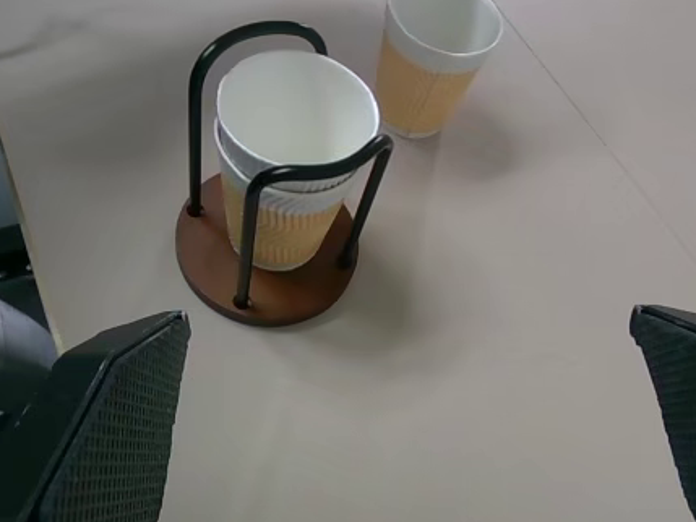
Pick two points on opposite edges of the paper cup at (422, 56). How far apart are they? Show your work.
Actual size ≈ 6.0 cm
Endpoints: (382, 51), (482, 64)
Size in the image = √((482 − 382)² + (64 − 51)²) = 101 px
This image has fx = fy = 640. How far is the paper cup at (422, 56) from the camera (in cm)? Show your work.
Distance from the camera = focal length × actual size / size in the image = 640 × 6.0 / 101 = 38.0 cm
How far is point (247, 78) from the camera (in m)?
0.284
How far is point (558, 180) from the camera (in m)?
0.458
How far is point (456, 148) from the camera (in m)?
0.451
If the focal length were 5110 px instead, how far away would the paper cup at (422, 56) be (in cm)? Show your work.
Distance from the camera = focal length × actual size / size in the image = 5110 × 6.0 / 101 = 303.6 cm
